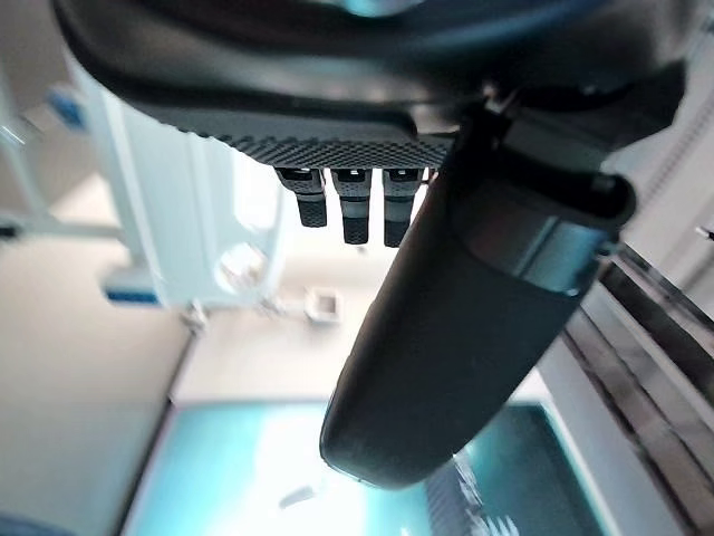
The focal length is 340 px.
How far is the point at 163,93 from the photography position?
2.12 inches

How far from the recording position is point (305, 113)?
0.060 metres

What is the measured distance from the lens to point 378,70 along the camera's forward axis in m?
0.051

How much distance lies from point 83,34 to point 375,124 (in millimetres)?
44

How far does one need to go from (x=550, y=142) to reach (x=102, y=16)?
0.212 ft

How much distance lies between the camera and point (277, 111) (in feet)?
0.198

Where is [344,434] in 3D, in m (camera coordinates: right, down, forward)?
(-0.006, 0.033, 0.072)

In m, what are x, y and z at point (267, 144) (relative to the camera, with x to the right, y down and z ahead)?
(-0.025, -0.032, 0.079)

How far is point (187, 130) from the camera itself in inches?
2.75

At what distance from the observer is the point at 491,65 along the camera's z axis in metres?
0.048

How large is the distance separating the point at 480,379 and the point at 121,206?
0.678m

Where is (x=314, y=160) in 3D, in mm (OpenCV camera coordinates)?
(-17, -34, 96)

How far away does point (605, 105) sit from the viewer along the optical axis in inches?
1.92

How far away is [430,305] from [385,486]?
0.049 metres

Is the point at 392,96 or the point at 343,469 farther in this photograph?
the point at 343,469

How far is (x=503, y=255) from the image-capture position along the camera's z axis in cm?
5.2

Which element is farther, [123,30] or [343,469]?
[343,469]

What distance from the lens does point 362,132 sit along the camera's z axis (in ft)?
0.219

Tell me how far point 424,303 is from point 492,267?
1.2 centimetres

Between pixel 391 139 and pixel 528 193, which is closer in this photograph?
pixel 528 193
